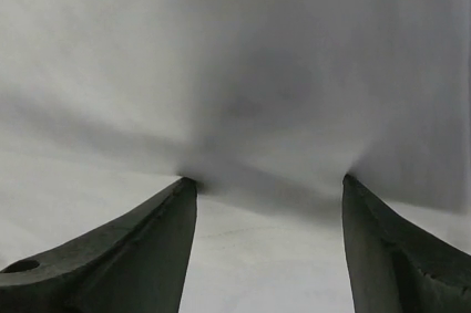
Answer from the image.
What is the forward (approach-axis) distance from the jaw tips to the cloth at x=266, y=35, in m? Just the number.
0.014

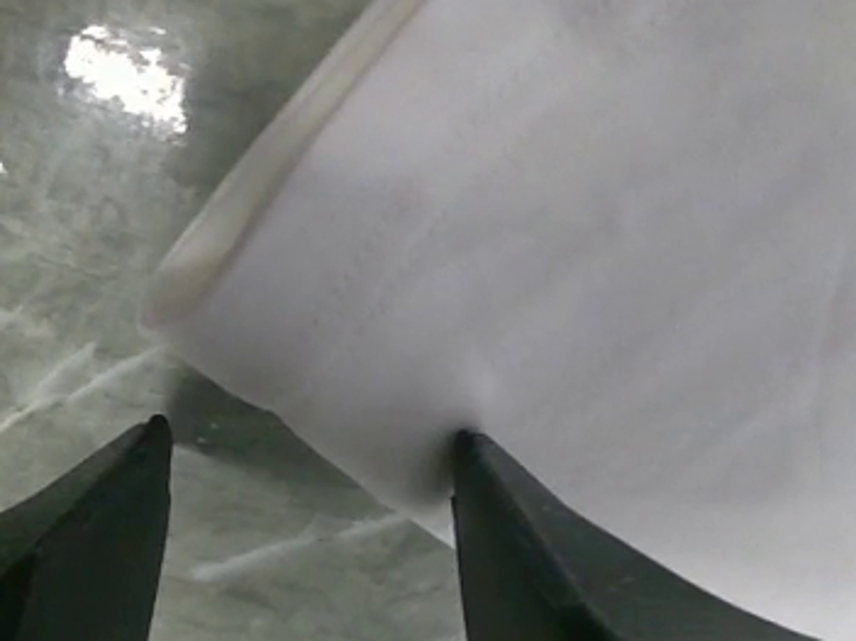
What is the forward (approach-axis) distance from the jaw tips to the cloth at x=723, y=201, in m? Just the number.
0.015

